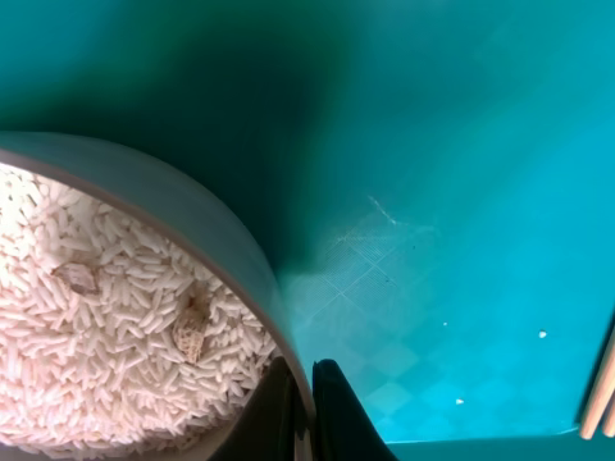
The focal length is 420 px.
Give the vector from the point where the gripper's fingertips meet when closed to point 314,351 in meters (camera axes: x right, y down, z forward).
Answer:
(0.003, 0.004, 0.036)

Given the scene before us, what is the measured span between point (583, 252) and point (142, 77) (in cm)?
12.5

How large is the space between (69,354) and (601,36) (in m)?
0.144

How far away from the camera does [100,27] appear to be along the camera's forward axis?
87 millimetres

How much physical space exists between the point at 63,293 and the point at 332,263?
2.66 inches

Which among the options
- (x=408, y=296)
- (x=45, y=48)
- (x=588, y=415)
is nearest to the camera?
(x=45, y=48)

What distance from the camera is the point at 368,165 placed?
10.4 centimetres

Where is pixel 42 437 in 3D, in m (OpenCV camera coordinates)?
(-0.072, 0.056, 0.112)

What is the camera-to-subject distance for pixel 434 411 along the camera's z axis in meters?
0.146

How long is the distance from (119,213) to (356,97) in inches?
2.36

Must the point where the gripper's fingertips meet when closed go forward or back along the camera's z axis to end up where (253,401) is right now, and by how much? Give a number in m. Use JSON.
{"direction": "back", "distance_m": 0.023}

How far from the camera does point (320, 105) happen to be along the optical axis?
0.097 meters

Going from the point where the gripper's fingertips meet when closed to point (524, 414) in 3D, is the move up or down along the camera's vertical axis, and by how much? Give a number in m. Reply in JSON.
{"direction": "down", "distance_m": 0.032}

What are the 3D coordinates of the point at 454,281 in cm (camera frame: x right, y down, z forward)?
(4.3, 1.5, 12.1)

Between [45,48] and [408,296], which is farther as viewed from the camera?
[408,296]

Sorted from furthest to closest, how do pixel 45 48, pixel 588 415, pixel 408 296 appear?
1. pixel 588 415
2. pixel 408 296
3. pixel 45 48

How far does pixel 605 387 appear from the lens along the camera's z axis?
138mm

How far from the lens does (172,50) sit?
9.0 cm

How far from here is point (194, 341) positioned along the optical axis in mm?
105

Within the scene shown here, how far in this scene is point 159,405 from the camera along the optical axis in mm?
109

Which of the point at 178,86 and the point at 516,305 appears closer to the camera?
the point at 178,86

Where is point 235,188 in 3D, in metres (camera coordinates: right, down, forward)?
(-0.018, -0.011, 0.106)

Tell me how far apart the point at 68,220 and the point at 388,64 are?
80 millimetres

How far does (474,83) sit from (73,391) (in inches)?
4.87

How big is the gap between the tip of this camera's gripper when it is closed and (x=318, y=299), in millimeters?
30

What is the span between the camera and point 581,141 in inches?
4.05
